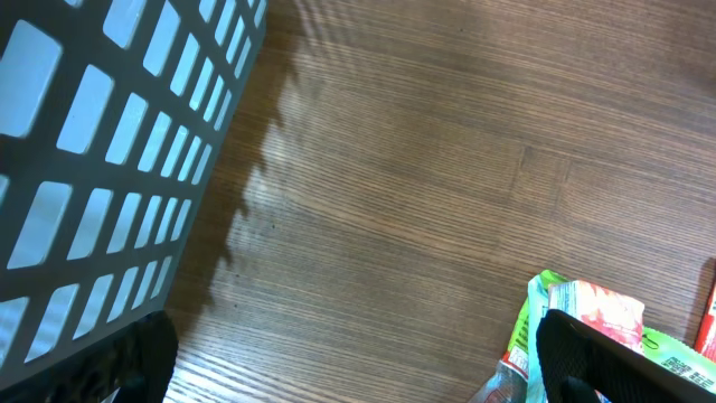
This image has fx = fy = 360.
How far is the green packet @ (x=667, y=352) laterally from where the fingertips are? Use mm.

216 mm right, approximately.

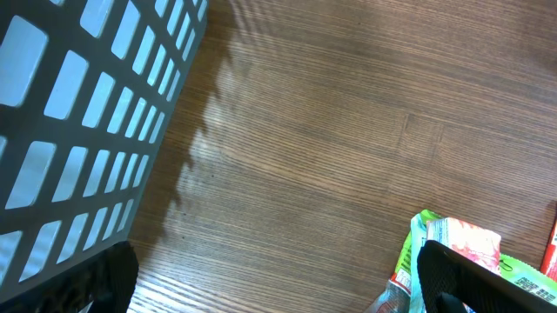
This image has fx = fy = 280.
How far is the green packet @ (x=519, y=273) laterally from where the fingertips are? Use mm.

216 mm right, approximately.

